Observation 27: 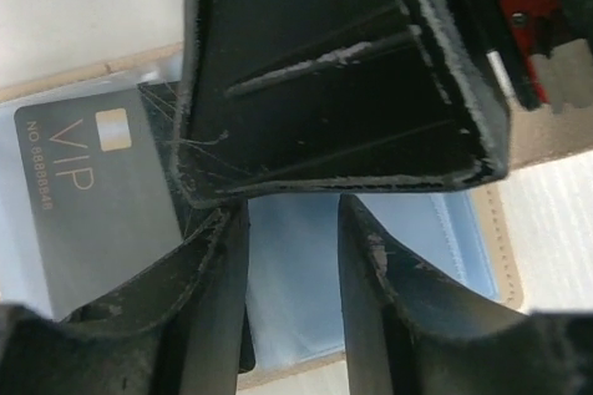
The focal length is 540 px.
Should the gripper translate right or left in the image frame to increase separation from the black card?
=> Right
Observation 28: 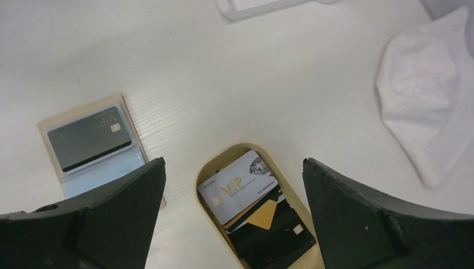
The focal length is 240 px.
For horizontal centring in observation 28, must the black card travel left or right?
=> Right
